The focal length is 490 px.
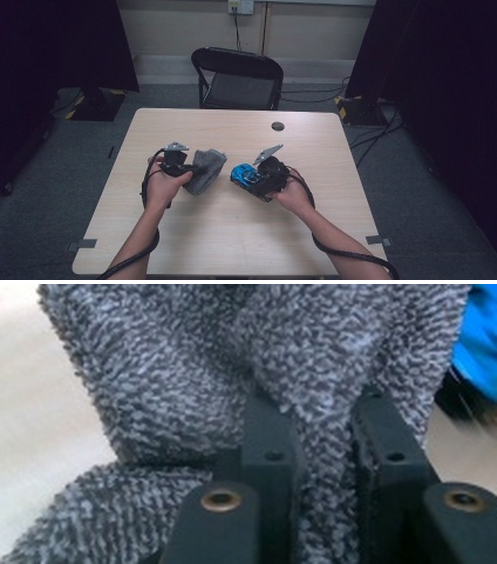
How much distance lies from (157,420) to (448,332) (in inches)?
2.54

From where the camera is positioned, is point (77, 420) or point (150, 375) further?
point (77, 420)

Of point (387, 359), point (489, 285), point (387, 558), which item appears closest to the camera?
point (387, 558)

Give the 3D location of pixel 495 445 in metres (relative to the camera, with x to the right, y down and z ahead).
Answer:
(0.118, 0.010, 0.229)

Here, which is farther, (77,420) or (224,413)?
(77,420)

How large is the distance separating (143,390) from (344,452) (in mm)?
43

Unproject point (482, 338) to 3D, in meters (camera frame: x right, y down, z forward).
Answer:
(0.083, -0.030, 0.168)

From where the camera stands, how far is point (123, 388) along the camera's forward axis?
4.06 inches

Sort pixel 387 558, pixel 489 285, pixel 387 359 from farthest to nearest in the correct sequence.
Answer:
pixel 489 285
pixel 387 359
pixel 387 558

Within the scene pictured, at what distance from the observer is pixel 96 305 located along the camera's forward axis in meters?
0.10

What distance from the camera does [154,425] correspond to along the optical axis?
10.6cm

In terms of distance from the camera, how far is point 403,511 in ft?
0.25

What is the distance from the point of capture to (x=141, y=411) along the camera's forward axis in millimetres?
104

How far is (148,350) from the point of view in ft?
0.34

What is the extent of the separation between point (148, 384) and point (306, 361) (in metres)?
0.03

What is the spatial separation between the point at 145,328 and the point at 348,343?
43 millimetres

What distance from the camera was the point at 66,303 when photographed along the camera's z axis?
0.10 metres

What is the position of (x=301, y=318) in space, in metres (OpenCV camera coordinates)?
(0.010, -0.020, 0.093)

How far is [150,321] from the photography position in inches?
4.10

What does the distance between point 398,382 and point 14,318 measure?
0.544ft

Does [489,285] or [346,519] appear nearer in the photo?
[346,519]

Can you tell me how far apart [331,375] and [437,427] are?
152 millimetres

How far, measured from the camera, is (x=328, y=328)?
0.302 feet
